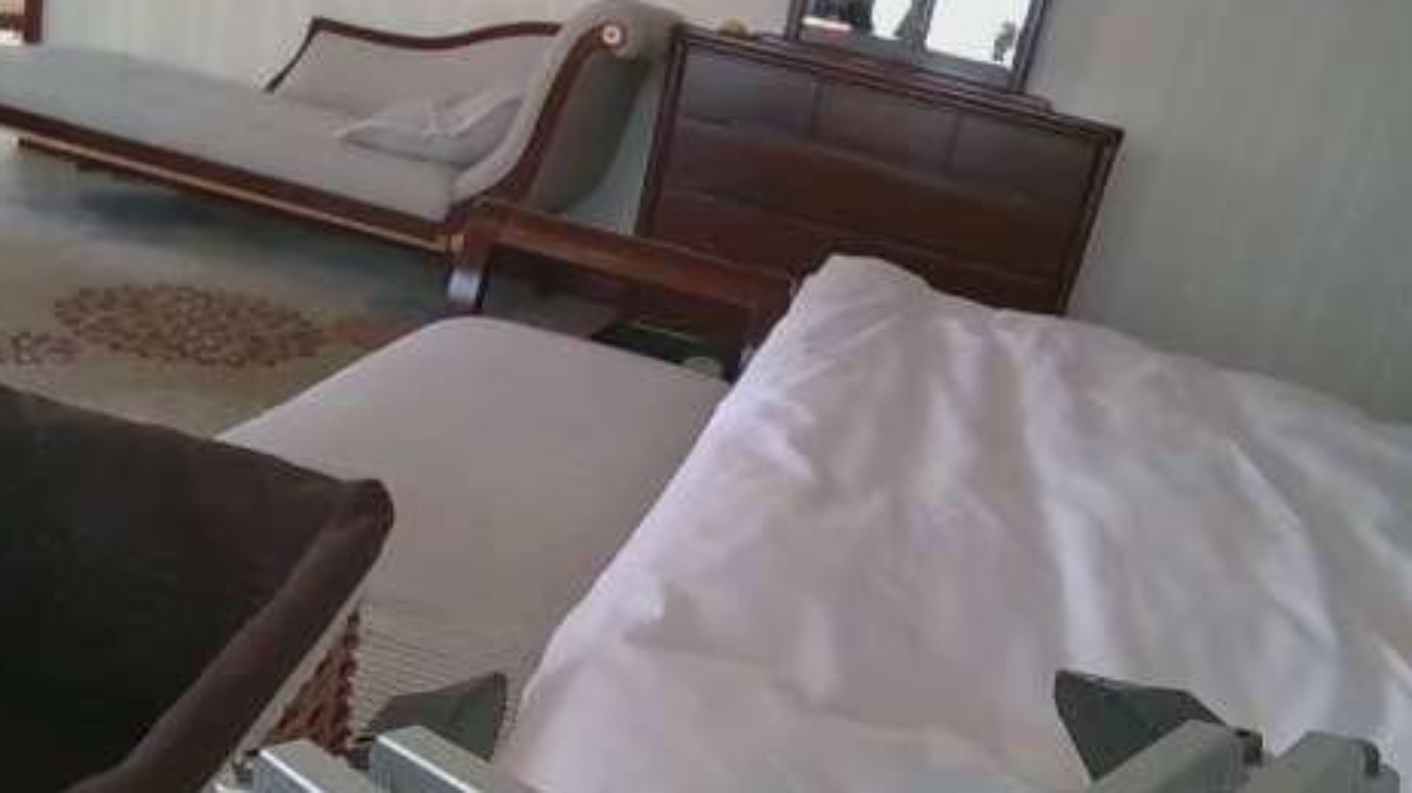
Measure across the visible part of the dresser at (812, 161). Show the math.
Actual size ≈ 112.4 cm
Opposite edges: (658, 127), (1090, 223)
Size in the image = √((1090 - 658)² + (223 - 127)²) = 443 px
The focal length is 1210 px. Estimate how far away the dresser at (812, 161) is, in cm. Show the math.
Depth = focal length · actual size / size in the image = 1210 · 112.4 / 443 = 307.0 cm
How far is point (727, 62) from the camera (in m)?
3.052
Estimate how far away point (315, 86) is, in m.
3.555
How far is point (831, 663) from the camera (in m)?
0.576
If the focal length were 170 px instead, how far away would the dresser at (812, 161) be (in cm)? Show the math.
Depth = focal length · actual size / size in the image = 170 · 112.4 / 443 = 43.1 cm
